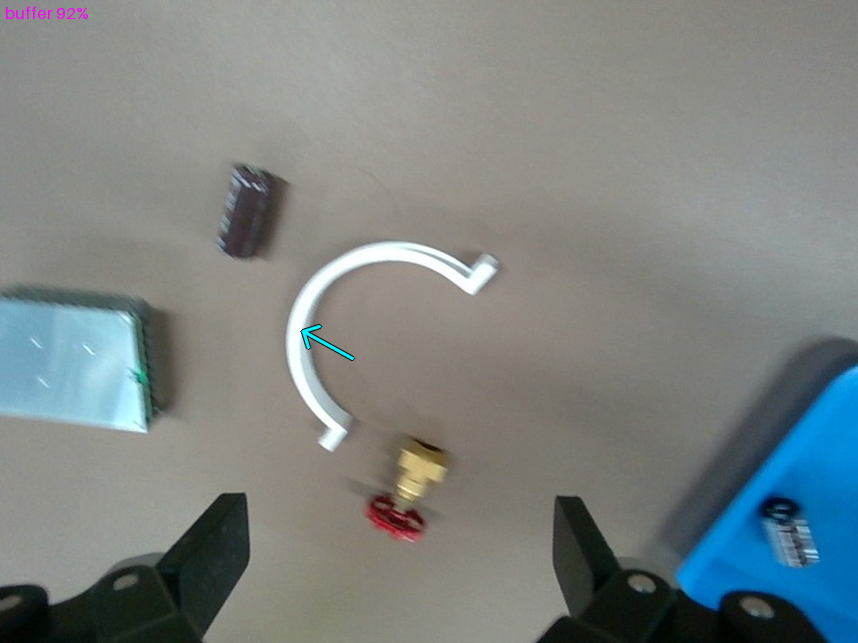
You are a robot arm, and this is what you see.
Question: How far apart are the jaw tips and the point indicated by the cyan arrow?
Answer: Around 0.252 m.

